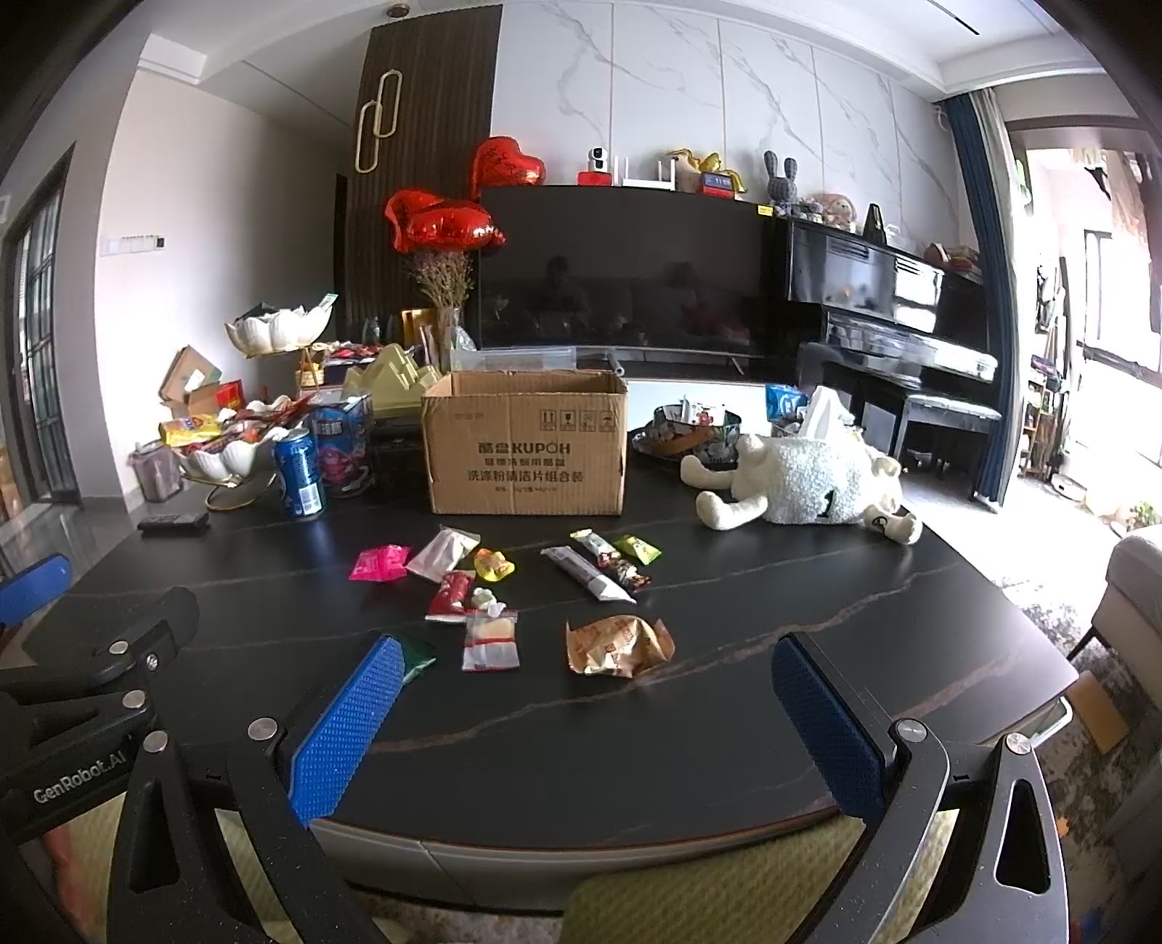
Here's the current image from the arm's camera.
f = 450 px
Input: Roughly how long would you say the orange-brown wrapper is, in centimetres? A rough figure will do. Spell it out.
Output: Eight centimetres.
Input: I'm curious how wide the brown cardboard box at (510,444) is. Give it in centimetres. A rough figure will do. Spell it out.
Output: Twenty-three centimetres.
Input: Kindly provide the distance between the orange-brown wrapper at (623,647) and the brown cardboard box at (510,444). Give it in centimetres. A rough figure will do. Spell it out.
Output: Twenty-eight centimetres.
